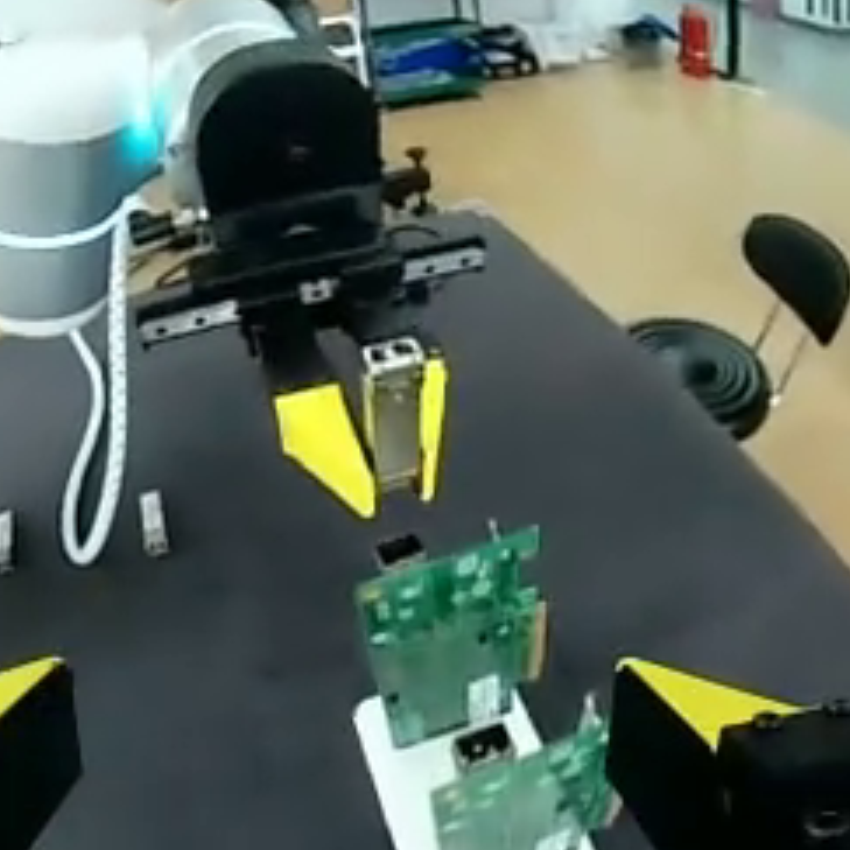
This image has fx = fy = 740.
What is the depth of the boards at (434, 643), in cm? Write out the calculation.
True size ≈ 7.0 cm
Endpoints: (367, 666), (543, 607)
Apparent size = √((543 - 367)² + (666 - 607)²) = 186 px
Distance = focal length × true size / apparent size = 740 × 7.0 / 186 = 27.8 cm
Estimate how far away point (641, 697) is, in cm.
9.5
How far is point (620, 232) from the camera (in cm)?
224.3
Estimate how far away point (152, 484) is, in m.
0.508
